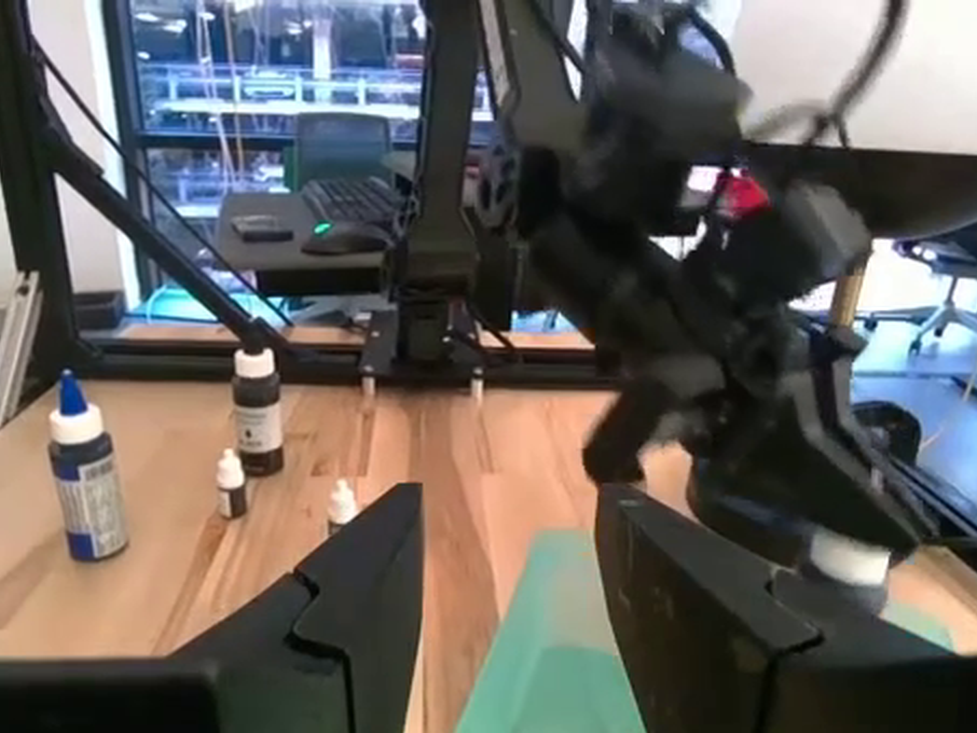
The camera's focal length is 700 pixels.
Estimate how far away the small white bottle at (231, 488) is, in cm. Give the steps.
Real size ≈ 4.7 cm
Edges: (228, 449), (234, 515)
Size in the image = √((234 - 228)² + (515 - 449)²) = 66 px
Distance from the camera = focal length · real size / size in the image = 700 · 4.7 / 66 = 49.8 cm
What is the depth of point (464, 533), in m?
0.481
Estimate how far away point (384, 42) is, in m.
3.245
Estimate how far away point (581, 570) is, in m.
0.445
